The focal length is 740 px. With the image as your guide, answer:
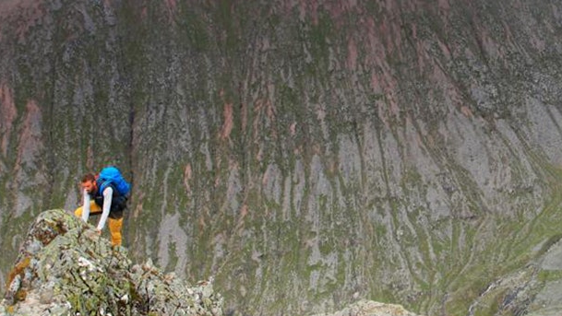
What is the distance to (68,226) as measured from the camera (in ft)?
76.9

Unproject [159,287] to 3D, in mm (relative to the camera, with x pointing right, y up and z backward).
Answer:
(-3961, -4292, -23861)

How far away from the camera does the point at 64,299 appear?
1900 cm

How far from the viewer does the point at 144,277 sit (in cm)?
2412

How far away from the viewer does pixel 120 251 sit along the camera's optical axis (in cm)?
2435

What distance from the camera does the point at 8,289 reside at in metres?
21.4

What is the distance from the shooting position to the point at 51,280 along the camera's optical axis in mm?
19852

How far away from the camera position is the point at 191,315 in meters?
23.7

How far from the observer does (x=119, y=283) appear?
74.0ft

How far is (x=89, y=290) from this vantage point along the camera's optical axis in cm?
2066
